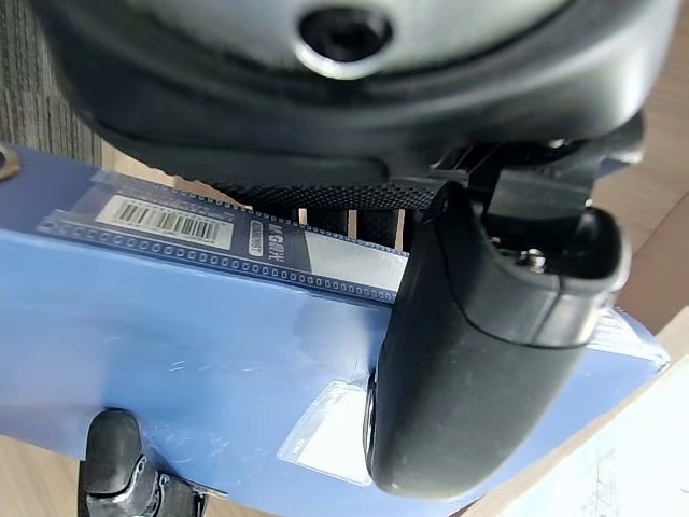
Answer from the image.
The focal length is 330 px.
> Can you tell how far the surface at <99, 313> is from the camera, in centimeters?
9.7 centimeters
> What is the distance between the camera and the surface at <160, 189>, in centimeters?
10.8 centimeters
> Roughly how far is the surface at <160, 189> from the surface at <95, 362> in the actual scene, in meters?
0.062 meters
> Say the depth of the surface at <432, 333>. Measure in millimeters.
64 millimeters
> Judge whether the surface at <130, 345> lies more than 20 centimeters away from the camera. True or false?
False
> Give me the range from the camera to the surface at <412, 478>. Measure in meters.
0.081 meters
